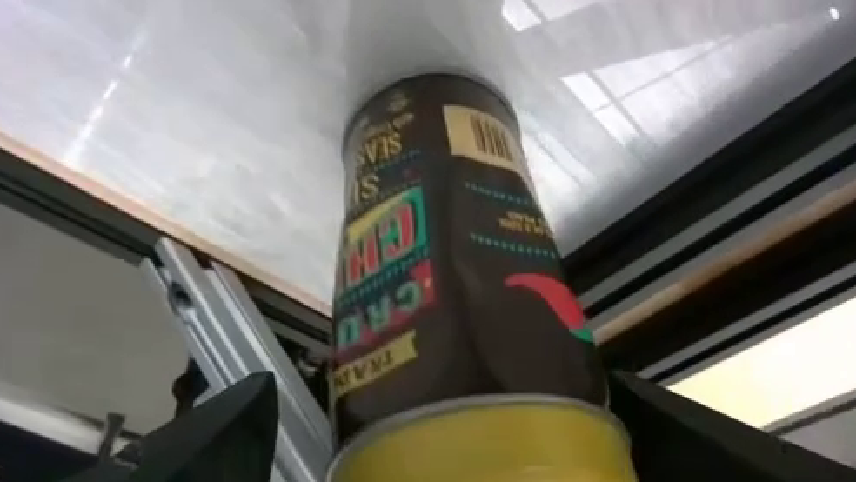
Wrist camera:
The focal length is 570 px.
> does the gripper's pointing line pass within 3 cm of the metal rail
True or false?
false
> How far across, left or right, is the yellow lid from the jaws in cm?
0.1 cm right
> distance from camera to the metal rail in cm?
about 19.0 cm
